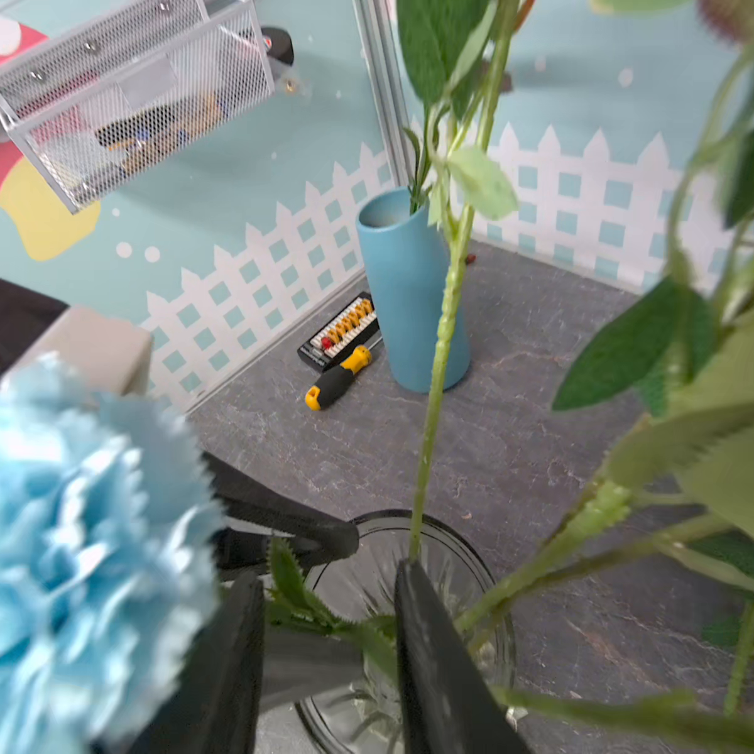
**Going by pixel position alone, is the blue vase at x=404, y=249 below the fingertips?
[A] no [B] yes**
A

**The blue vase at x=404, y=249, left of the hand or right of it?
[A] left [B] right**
B

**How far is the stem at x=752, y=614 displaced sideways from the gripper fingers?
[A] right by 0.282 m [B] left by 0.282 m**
A

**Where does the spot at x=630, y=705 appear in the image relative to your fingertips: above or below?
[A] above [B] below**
B

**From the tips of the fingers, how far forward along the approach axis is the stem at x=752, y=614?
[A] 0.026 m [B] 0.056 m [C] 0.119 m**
C

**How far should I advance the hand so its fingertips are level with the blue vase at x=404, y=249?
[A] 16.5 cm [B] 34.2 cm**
B

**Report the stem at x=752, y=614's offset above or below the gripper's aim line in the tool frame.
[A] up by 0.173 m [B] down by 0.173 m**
B

